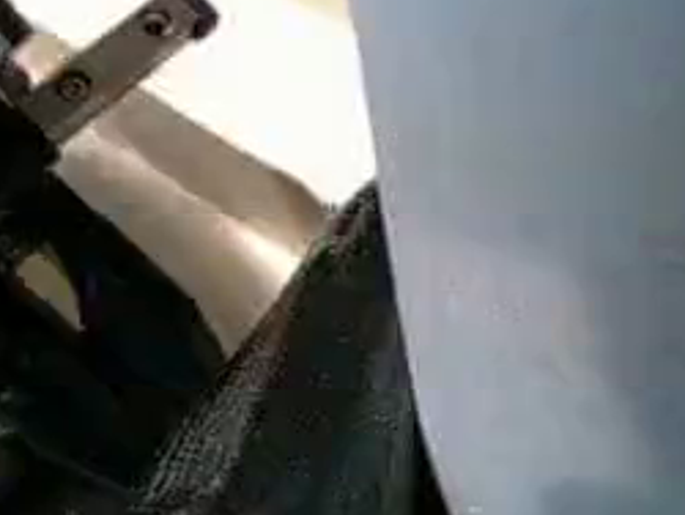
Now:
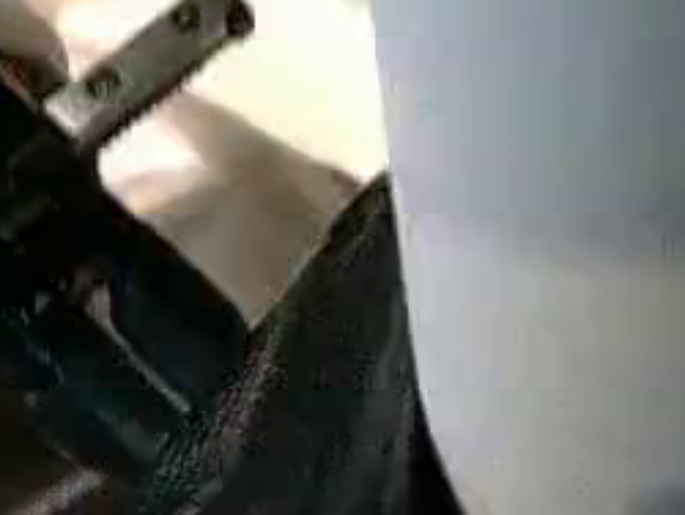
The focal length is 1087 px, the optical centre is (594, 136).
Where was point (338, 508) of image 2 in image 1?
on the gripper
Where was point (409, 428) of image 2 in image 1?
on the gripper
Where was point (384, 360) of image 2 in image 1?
on the gripper
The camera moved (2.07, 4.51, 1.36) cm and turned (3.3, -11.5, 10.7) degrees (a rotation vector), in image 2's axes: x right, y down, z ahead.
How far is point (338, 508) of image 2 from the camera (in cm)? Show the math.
Match in image 1: it moves with the camera, so can't triangulate
Depth by eye ≈ 6.3 cm
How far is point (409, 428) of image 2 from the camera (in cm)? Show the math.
Match in image 1: it moves with the camera, so can't triangulate
Depth by eye ≈ 7.0 cm
